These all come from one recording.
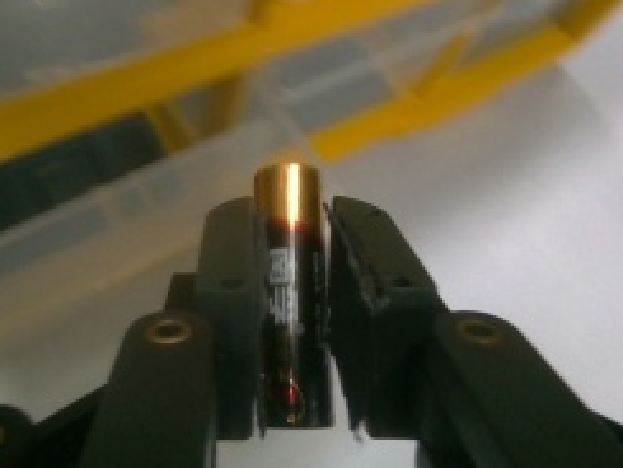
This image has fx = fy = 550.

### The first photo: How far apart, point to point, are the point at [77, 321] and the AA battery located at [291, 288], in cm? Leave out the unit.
14.8

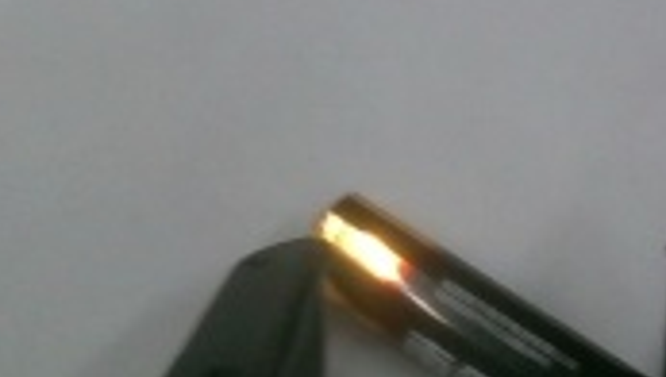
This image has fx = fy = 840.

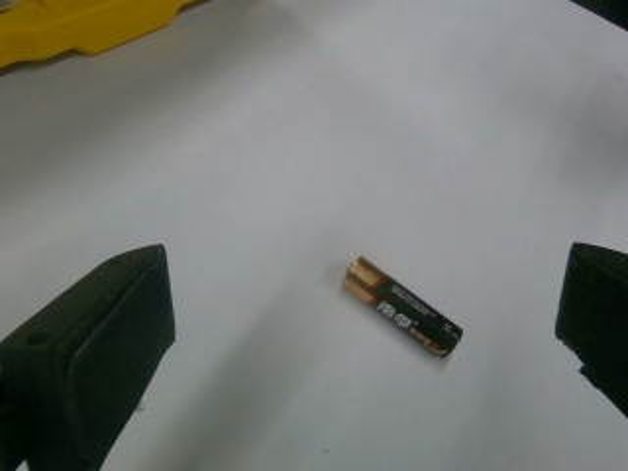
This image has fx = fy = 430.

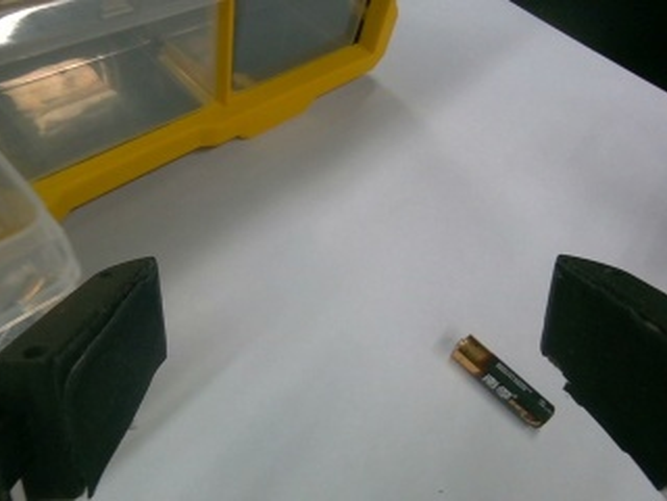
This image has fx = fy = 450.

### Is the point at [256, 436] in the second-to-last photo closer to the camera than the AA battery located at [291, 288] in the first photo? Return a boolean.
false

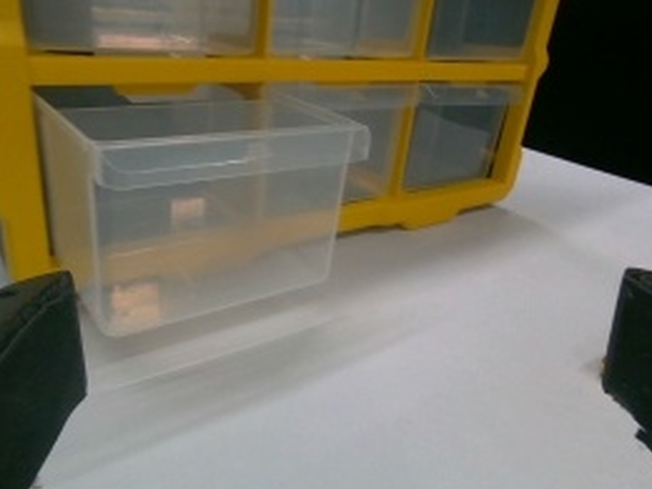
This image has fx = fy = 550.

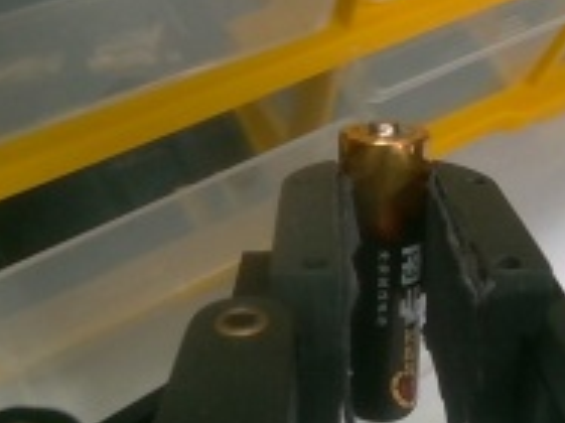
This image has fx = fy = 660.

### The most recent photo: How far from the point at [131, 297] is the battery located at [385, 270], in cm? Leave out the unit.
14.8

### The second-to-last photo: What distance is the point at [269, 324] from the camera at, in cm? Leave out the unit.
27.7

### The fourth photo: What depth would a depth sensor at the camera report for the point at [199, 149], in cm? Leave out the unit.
26.3

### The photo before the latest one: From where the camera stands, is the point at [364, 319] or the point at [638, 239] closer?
point at [364, 319]

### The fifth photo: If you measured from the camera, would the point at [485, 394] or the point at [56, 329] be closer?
point at [56, 329]

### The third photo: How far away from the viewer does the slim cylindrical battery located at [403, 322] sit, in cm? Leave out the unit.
16.3

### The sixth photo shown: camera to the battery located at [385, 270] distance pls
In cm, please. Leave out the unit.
9.2

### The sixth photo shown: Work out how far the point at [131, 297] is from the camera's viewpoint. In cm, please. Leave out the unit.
22.4

